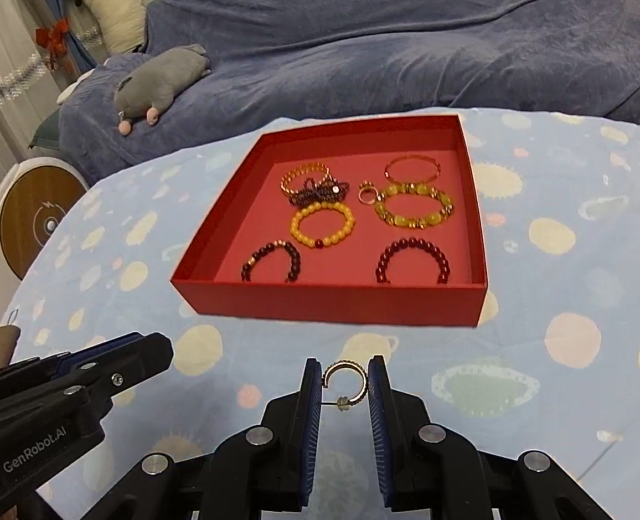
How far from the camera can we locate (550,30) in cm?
73.2

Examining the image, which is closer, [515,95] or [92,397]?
[92,397]

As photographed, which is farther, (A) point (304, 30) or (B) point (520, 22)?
(A) point (304, 30)

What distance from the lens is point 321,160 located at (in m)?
0.421

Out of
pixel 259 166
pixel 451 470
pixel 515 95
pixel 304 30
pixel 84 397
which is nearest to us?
pixel 451 470

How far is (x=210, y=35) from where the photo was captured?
4.022ft

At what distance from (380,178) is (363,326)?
185 mm

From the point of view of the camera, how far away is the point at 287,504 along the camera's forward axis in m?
0.062

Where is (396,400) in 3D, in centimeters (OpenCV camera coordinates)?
(2.2, 4.1, 9.3)

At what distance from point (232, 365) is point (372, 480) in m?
0.140

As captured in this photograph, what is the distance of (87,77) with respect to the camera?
109.5cm

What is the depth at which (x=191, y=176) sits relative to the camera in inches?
19.84

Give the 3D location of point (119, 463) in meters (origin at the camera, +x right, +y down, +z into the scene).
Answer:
(-0.177, 0.168, 0.219)

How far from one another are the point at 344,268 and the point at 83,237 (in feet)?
1.601

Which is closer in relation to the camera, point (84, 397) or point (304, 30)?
point (84, 397)

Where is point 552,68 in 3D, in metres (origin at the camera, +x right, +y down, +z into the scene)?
(0.604, -0.533, 0.659)

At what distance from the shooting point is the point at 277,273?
0.310m

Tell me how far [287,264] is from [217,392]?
0.425 ft

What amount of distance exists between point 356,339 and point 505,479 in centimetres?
18.6

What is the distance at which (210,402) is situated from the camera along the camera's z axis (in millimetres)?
241

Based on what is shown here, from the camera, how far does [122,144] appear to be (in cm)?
104.4

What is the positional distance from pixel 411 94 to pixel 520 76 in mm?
306

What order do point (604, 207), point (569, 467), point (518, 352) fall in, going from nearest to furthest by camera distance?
point (569, 467)
point (518, 352)
point (604, 207)
